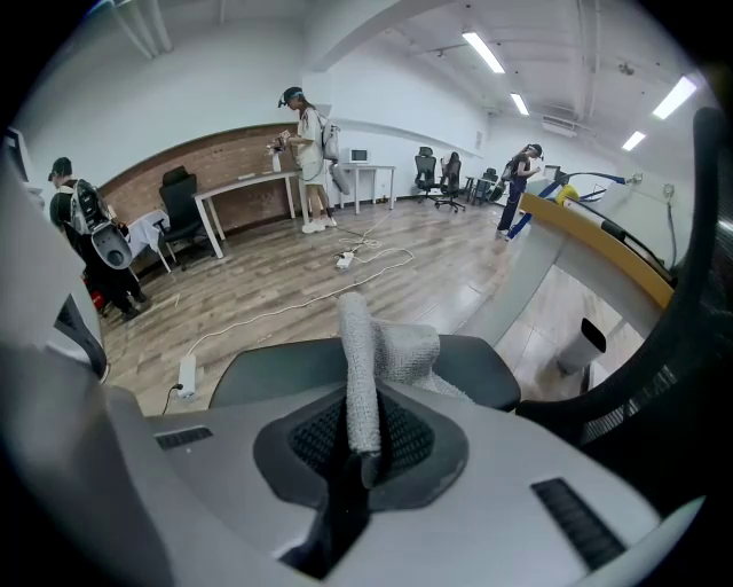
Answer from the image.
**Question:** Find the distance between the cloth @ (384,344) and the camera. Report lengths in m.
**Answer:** about 0.119m

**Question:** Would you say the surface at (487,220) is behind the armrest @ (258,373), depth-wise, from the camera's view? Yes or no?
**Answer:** yes

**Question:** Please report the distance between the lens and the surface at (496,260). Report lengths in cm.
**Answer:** about 160.1cm

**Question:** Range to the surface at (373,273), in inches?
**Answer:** about 53.3in

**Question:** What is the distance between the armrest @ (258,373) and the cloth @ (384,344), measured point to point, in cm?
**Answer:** about 9.9cm

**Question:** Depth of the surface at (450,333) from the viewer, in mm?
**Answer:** about 911mm

